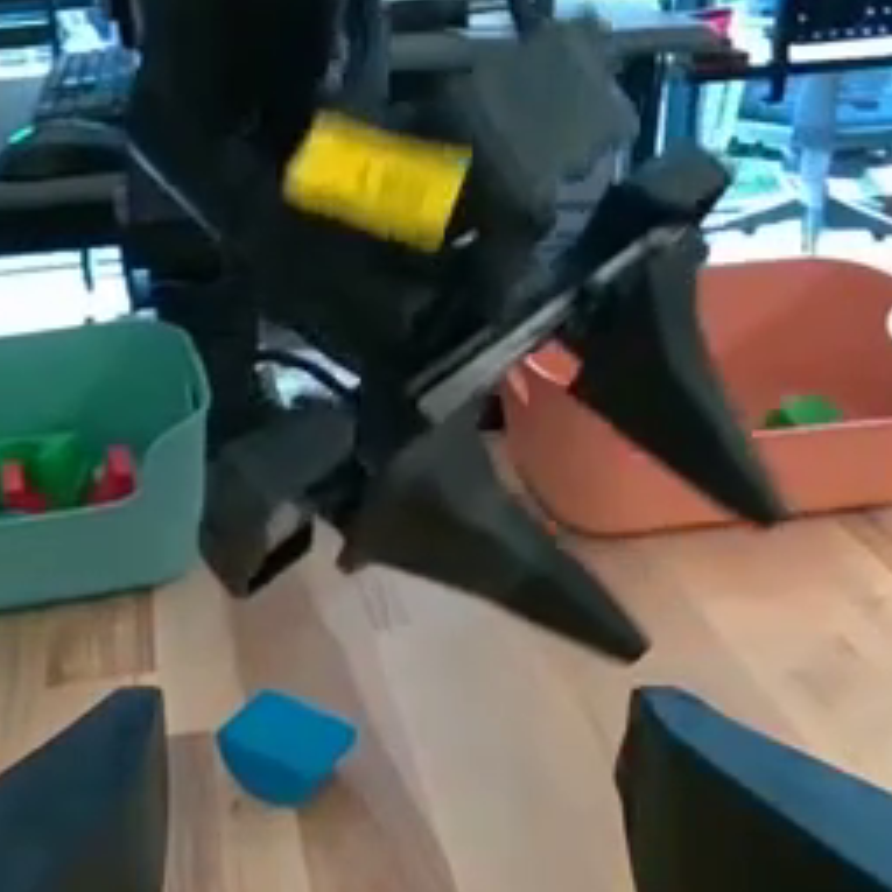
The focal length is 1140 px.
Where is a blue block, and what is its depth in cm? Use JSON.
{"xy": [288, 743], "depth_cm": 37.6}
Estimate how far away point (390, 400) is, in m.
0.283
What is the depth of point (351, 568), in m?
0.295
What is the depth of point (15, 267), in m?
0.962
